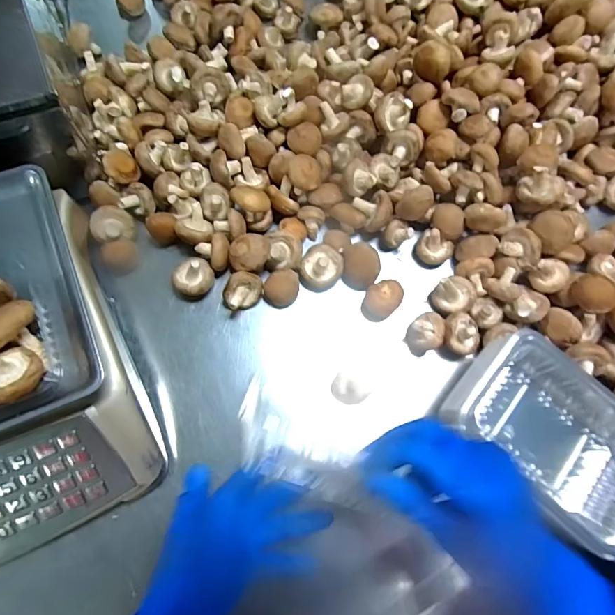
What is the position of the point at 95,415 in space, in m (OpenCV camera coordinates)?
(-0.198, 0.100, 0.371)

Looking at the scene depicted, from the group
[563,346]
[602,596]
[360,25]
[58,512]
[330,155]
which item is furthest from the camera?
[360,25]

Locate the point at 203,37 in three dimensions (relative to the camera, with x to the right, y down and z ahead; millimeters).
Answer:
(-160, -417, 600)

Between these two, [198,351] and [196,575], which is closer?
[196,575]

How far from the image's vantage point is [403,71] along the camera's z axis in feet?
1.95

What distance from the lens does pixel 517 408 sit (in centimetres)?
42.0

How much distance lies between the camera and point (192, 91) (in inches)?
21.81

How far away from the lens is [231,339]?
478 millimetres

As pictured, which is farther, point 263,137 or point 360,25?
point 360,25

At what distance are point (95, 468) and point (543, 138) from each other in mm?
663

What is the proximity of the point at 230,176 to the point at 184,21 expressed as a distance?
32.0 cm

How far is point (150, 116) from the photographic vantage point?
0.54m

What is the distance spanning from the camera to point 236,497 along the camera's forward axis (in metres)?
0.34

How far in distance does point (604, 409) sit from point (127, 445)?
1.621 ft

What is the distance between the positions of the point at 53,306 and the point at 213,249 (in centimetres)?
17.6

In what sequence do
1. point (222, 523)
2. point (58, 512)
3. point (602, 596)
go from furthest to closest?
point (58, 512)
point (222, 523)
point (602, 596)

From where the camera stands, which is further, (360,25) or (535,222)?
(360,25)

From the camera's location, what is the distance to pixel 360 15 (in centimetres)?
60.9

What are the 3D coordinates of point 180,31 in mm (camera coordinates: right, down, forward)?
(-196, -424, 598)

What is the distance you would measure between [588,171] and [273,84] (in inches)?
17.21

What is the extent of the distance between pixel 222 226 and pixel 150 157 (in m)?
0.13

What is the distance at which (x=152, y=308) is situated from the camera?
48.8 centimetres

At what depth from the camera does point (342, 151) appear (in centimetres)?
49.4
